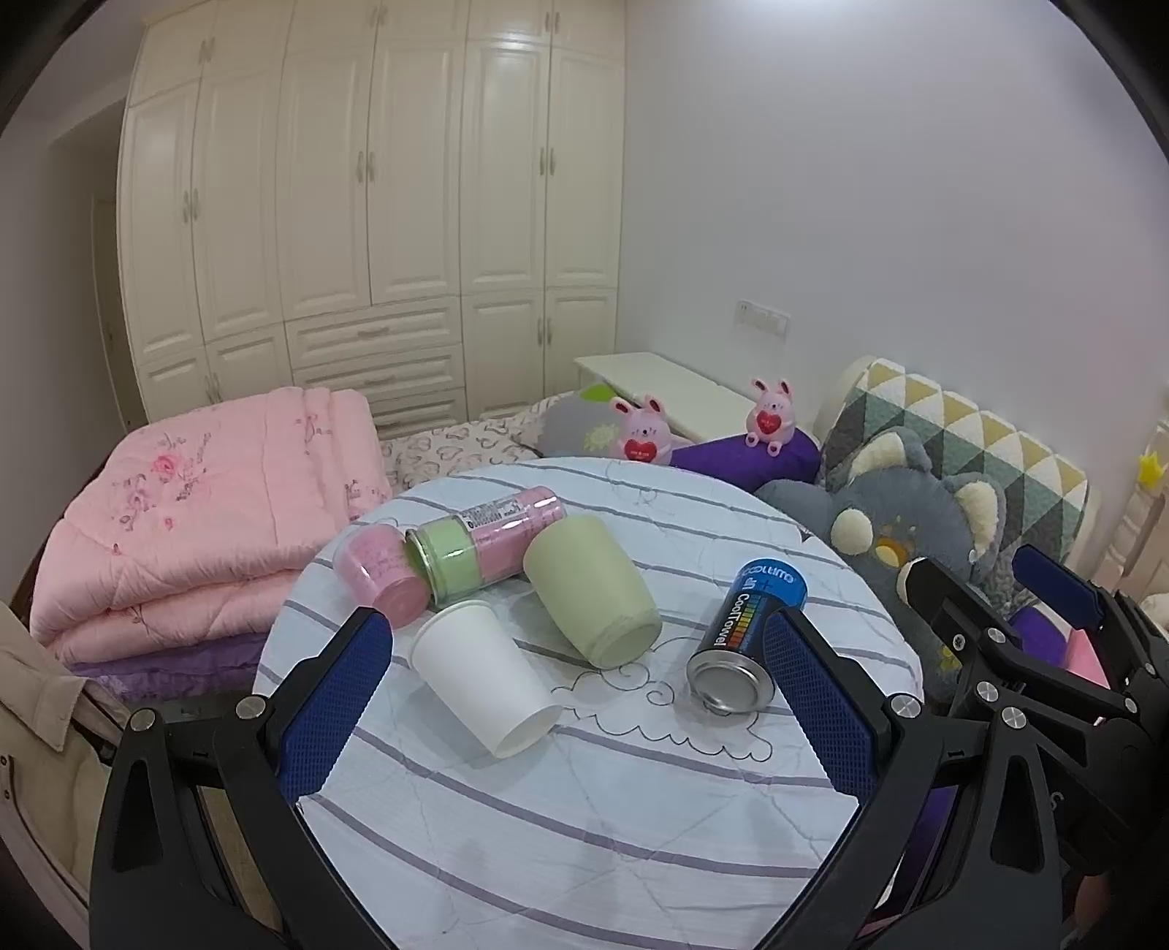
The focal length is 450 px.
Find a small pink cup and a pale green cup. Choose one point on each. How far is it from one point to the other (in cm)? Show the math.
Small pink cup: pixel (379, 570), depth ≈ 31.7 cm
Pale green cup: pixel (592, 588), depth ≈ 30.7 cm
Difference across the image ≈ 16.1 cm
Depth difference = 31.7 − 30.7 = 1.0 cm
Distance = √(difference across the image² + depth difference²) = √(16.1² + 1.0²) = 16.1 cm
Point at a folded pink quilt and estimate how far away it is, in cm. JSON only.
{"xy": [198, 503], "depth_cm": 70.0}
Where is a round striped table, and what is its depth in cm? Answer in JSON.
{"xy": [569, 826], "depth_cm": 20.4}
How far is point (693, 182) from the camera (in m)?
1.42
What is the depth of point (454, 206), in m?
1.58
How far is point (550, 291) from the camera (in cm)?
196.8
